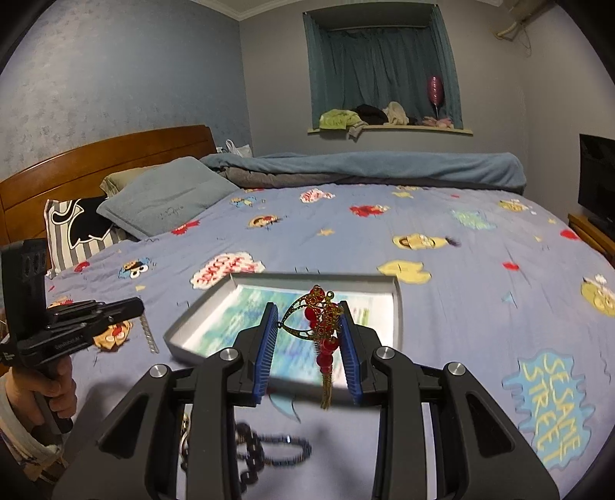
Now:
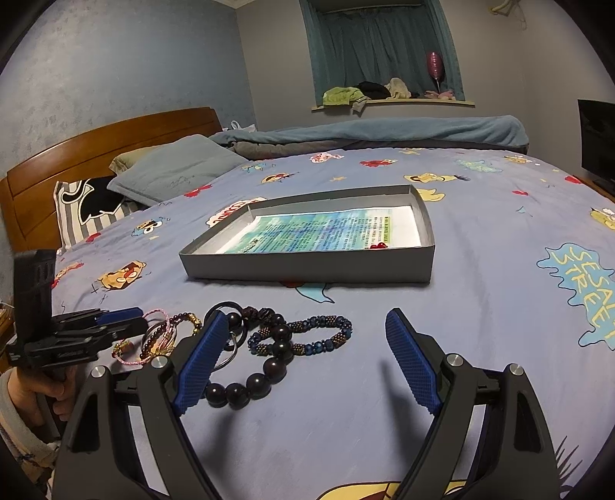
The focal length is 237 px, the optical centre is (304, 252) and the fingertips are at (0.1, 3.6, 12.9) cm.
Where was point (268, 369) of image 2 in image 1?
[244, 478]
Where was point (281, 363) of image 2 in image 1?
[254, 474]
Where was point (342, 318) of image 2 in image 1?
[304, 441]
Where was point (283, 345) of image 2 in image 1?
[255, 461]
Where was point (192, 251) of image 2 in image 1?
[174, 333]
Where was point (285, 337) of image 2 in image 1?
[257, 454]
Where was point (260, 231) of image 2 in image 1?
[240, 308]
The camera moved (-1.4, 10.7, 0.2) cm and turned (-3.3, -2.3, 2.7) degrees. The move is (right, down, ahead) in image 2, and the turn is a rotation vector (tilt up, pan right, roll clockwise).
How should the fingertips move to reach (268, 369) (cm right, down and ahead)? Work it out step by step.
Match in image 1: (244, 478)
Lens distortion: too large to triangulate
Estimated depth ≈ 13.1 cm
Right of the camera ≈ -2.2 cm
Down from the camera ≈ 7.1 cm
From the fingertips = (right, down, depth) - fingertips = (-2.2, 7.1, 13.1) - (0.1, 3.6, 12.9) = (-2.3, 3.5, 0.2) cm
Is that point where the fingertips would close? no
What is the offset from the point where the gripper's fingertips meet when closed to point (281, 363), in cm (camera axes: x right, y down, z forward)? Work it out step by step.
Match in image 1: (254, 474)
Lens distortion: too large to triangulate
Estimated depth ≈ 13.5 cm
Right of the camera ≈ -1.4 cm
Down from the camera ≈ 6.9 cm
From the fingertips = (right, down, depth) - fingertips = (-1.4, 6.9, 13.5) - (0.1, 3.6, 12.9) = (-1.5, 3.3, 0.6) cm
Is that point where the fingertips would close? no
